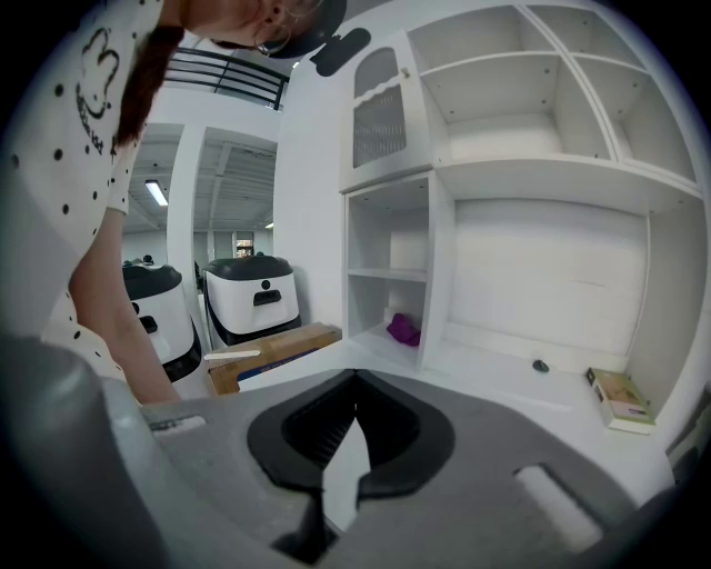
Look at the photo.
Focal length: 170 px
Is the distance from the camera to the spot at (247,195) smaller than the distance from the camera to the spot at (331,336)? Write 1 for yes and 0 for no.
0
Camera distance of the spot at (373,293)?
Roughly 25.4 inches.
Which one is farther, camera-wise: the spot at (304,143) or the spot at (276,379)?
It's the spot at (304,143).
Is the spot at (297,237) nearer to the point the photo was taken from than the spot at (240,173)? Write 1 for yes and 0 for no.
1
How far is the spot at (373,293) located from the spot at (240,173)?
I'd say 123.0 inches.
